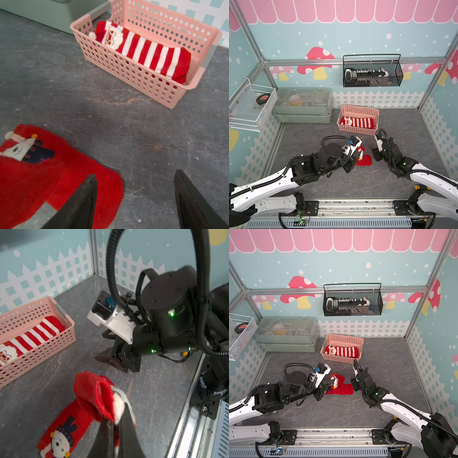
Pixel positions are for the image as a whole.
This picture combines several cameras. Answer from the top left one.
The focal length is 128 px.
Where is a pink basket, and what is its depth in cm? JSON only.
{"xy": [131, 79], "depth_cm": 29.4}
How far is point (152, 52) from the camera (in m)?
0.312
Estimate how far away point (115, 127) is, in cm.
27.0
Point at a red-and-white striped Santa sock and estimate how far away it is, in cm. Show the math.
Location: (147, 51)
Opposite edges: (97, 24), (188, 68)
Size in the image = √((188 − 97)² + (68 − 24)²) = 101 px
Physical size ≈ 25.0 cm
Depth = focal length × physical size ÷ size in the image = 128 × 25.0 ÷ 101 = 31.7 cm
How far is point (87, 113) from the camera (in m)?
0.282
